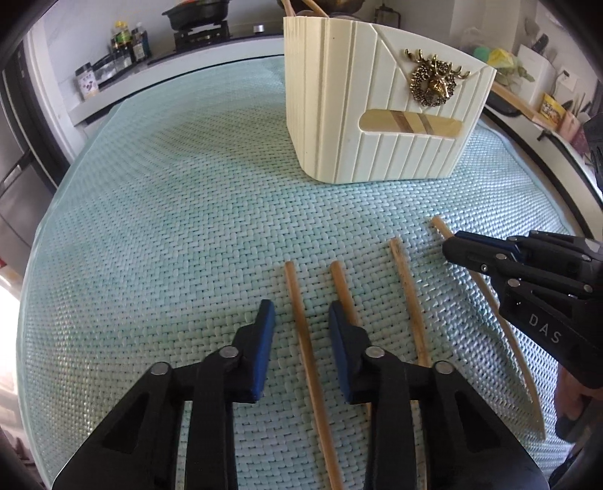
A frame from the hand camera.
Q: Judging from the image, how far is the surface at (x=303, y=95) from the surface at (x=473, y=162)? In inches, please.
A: About 9.1 in apart.
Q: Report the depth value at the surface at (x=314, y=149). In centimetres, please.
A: Roughly 15.6 cm from the viewpoint.
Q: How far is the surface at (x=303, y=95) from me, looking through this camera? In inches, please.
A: 5.3 in, roughly.
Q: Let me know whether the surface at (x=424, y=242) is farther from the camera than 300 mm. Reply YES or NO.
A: NO
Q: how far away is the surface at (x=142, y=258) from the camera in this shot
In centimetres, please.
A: 14.3 cm.
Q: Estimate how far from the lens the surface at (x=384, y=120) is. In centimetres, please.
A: Its depth is about 13.2 cm.
